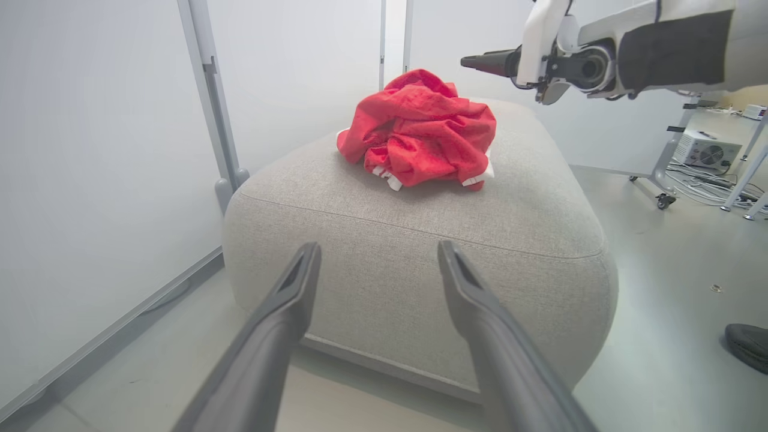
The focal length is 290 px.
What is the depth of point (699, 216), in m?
1.10
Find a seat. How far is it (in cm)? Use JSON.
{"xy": [540, 209], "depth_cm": 36.0}
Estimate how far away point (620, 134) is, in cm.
119.0
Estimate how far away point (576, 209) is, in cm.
37.3
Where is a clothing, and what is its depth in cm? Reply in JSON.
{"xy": [420, 129], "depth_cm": 35.3}
